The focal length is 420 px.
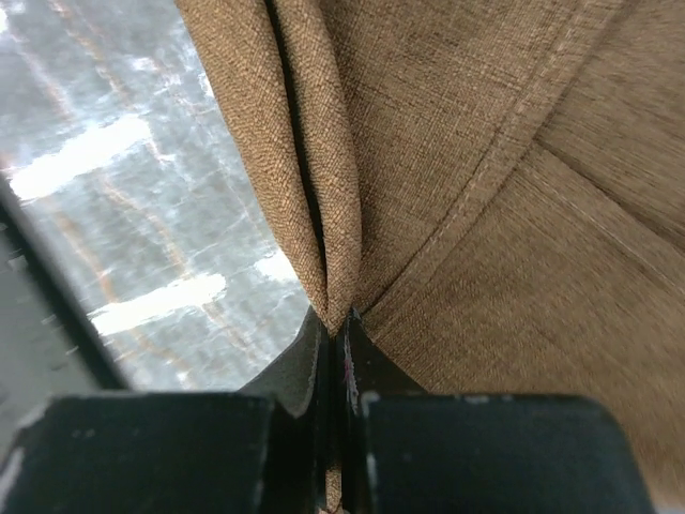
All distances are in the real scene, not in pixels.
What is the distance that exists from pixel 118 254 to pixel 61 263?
0.033 meters

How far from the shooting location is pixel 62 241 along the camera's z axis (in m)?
0.180

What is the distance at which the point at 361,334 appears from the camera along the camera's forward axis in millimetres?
114

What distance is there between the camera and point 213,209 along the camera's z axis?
155 millimetres

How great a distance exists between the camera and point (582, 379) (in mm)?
139

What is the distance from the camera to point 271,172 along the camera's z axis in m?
0.111

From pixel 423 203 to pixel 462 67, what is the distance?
4.0 cm

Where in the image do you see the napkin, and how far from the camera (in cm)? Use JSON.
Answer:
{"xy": [321, 214], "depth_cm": 11.6}

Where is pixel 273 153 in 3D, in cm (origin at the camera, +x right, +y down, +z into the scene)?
(-1.7, -2.7, 10.9)

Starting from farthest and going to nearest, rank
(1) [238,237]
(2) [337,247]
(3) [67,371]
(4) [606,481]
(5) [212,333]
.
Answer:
(3) [67,371] > (5) [212,333] > (1) [238,237] > (2) [337,247] > (4) [606,481]

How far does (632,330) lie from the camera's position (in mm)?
131

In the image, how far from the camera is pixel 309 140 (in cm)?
11.0

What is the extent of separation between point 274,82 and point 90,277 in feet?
0.441

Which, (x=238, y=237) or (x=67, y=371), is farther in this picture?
(x=67, y=371)

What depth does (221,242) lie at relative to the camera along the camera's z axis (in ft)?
0.525

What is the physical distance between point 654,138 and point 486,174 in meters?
0.045

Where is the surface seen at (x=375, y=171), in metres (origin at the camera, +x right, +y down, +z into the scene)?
(0.011, -0.026, 0.128)

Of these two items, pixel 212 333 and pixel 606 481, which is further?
pixel 212 333
